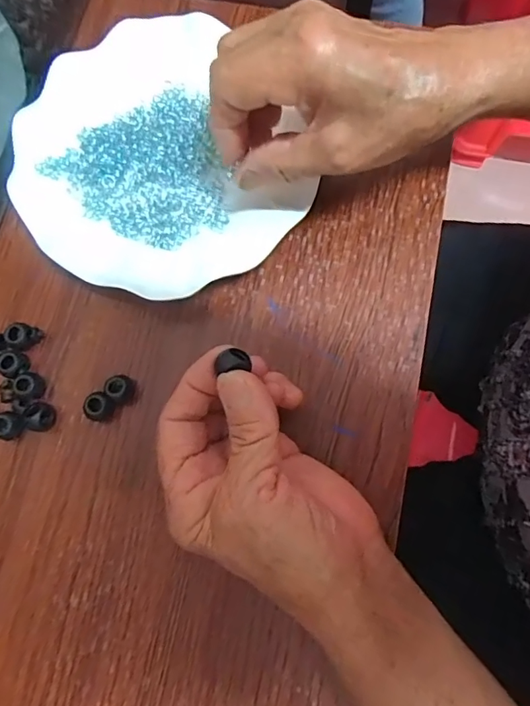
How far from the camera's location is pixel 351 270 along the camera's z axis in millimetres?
277

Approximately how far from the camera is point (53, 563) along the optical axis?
0.244 metres

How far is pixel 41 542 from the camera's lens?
0.813 feet

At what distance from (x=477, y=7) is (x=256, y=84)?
1.085 m

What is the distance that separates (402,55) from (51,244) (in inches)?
8.07

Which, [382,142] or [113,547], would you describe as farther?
[113,547]

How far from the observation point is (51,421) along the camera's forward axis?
0.854 ft

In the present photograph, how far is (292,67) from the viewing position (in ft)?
0.608

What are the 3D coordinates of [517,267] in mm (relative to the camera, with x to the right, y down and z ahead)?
(209, -71, 380)

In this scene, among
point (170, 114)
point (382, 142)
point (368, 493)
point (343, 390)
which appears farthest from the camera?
point (170, 114)

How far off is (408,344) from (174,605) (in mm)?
187

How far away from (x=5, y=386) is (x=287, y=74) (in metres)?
0.221

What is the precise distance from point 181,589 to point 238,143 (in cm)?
23.0

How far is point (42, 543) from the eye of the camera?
248 mm

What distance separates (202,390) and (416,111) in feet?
0.506

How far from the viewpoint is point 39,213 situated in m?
0.275

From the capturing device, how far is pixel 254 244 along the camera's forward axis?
0.264 metres

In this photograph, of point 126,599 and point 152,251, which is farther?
point 152,251

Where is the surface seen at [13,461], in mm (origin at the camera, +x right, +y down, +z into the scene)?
(-139, 60, 261)

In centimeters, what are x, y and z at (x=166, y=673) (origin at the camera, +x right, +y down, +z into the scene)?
(-4.8, 15.7, 23.1)

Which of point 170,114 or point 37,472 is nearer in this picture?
point 37,472

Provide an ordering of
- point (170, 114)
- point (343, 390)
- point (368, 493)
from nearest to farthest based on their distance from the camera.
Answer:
point (368, 493)
point (343, 390)
point (170, 114)

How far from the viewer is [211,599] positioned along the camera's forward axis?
0.239m
